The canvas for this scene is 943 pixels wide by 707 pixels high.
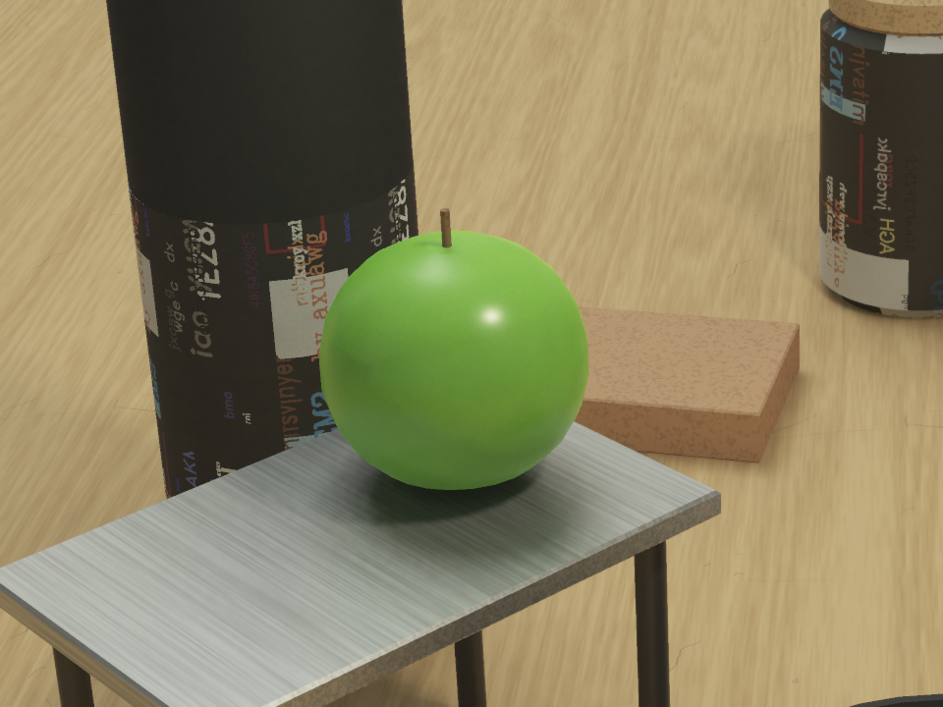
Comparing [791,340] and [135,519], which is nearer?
[135,519]

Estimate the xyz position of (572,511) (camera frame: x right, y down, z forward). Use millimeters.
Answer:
(27, 42, 672)

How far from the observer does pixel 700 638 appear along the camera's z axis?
2.687 feet

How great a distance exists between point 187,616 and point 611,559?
110 millimetres

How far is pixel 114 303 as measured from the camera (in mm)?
1082

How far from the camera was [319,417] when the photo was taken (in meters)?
0.777

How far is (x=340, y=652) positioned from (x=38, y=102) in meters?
0.755

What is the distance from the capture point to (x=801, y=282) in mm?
1064

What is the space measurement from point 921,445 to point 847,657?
146 millimetres

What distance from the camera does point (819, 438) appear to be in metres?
0.938

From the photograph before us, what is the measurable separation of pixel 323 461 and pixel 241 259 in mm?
79

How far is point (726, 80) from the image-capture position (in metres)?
1.292

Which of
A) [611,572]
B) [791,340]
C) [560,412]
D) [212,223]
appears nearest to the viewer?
[560,412]

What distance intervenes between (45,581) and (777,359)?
14.86 inches

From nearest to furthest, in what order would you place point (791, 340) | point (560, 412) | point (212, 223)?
point (560, 412)
point (212, 223)
point (791, 340)

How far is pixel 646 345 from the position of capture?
3.183ft

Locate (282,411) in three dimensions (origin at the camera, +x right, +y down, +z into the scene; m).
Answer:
(-0.057, 0.018, 0.774)

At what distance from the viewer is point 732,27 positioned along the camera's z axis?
136.5 centimetres

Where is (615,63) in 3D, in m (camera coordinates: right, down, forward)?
(0.075, -0.151, 1.324)

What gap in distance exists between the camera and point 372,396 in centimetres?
65.4

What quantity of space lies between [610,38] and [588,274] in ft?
1.013

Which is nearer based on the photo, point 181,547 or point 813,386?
point 181,547

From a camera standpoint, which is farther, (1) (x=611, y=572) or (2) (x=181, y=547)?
(1) (x=611, y=572)
